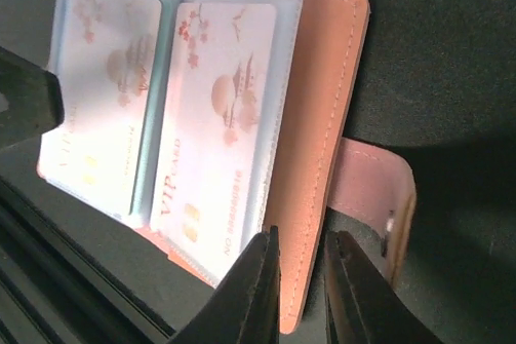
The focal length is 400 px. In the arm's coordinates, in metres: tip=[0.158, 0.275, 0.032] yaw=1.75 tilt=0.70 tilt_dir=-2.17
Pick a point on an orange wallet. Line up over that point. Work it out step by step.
Orange wallet: at (322, 170)
Where the gripper would land: (346, 228)
Gap right in the picture: about -0.005 m
Gap up in the picture: about 0.017 m
Picture right, in the arm's axes = (cos(yaw), sin(yaw)) = (cos(1.75), sin(1.75)) = (-0.178, 0.984)
Picture up, in the arm's axes = (-sin(yaw), cos(yaw)) = (-0.984, -0.178)
Move = gap right * picture right + gap up * picture up = -0.005 * (-0.178, 0.984) + 0.017 * (-0.984, -0.178) = (-0.016, -0.008) m
New position = tip + move = (0.158, 0.275) + (-0.016, -0.008) = (0.142, 0.267) m
Distance to move = sqrt((-0.016)^2 + (-0.008)^2) = 0.018 m
Lined up already (within 0.02 m)? 0.018 < 0.02, so yes
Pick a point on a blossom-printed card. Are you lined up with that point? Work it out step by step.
Blossom-printed card: at (223, 40)
Where the gripper would land: (346, 228)
Gap right in the picture: about -0.036 m
Gap up in the picture: about 0.057 m
Picture right, in the arm's axes = (cos(yaw), sin(yaw)) = (cos(1.75), sin(1.75)) = (-0.178, 0.984)
Picture up, in the arm's axes = (-sin(yaw), cos(yaw)) = (-0.984, -0.178)
Move = gap right * picture right + gap up * picture up = -0.036 * (-0.178, 0.984) + 0.057 * (-0.984, -0.178) = (-0.050, -0.046) m
New position = tip + move = (0.158, 0.275) + (-0.050, -0.046) = (0.108, 0.229) m
Distance to move = sqrt((-0.050)^2 + (-0.046)^2) = 0.068 m
Lined up (within 0.02 m)? 0.068 >= 0.02, so no
